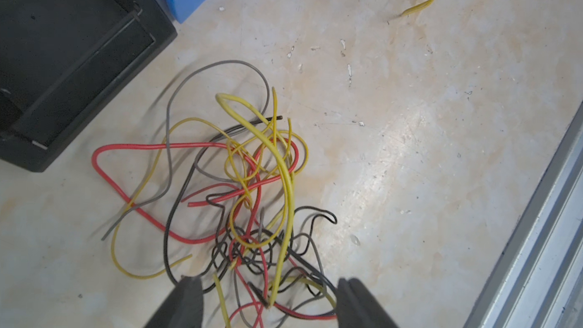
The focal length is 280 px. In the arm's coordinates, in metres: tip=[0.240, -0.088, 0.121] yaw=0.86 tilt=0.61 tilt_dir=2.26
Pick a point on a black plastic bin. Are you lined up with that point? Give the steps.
Black plastic bin: at (10, 21)
Going straight down, the gripper lands at: (244, 224)
Offset right in the image ~ -0.165 m
Offset up in the image ~ 0.133 m
Image right, in the arm's axes = (cos(yaw), sin(yaw)) = (cos(0.86), sin(0.86)) = (0.652, 0.758)
Image up, in the arm's axes = (-sin(yaw), cos(yaw)) = (-0.758, 0.652)
Move = offset right * image right + offset up * image up = -0.165 * (0.652, 0.758) + 0.133 * (-0.758, 0.652) = (-0.208, -0.038) m
New position = tip + move = (0.240, -0.088) + (-0.208, -0.038) = (0.032, -0.126) m
Length of the move = sqrt((-0.208)**2 + (-0.038)**2) = 0.211 m
Lined up (within 0.02 m)? 0.211 >= 0.02, so no
